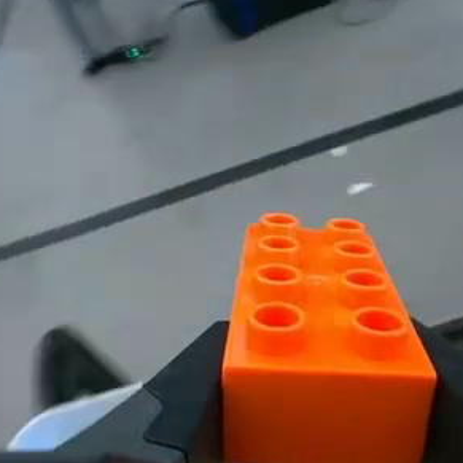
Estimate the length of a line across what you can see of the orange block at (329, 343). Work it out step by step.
Actual size ≈ 3.2 cm
Opposite edges: (227, 336), (424, 351)
Size in pixels = √((424 - 227)² + (351 - 336)²) = 198 px
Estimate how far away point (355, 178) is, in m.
1.517
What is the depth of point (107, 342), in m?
1.374
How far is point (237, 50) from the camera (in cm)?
208.4
